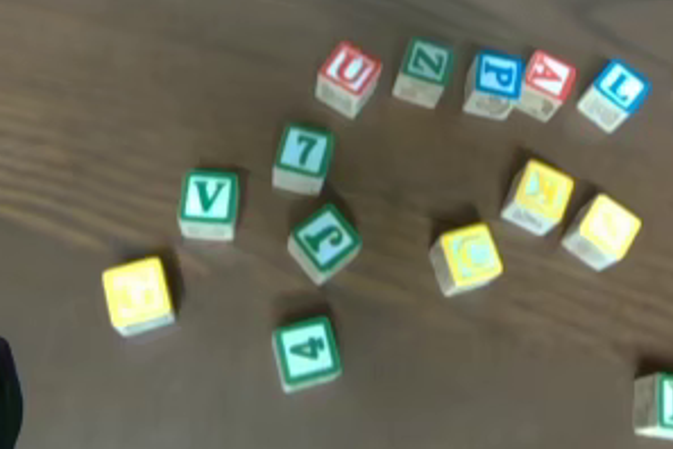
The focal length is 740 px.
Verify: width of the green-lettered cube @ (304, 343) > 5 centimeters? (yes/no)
no

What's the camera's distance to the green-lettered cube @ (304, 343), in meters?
0.386

